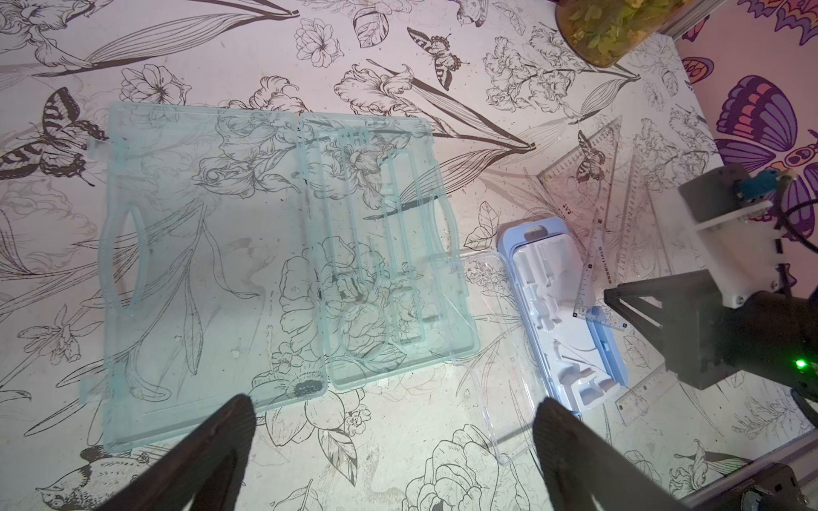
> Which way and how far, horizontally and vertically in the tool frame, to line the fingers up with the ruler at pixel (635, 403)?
right 283 mm, down 215 mm
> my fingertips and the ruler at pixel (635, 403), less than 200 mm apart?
no
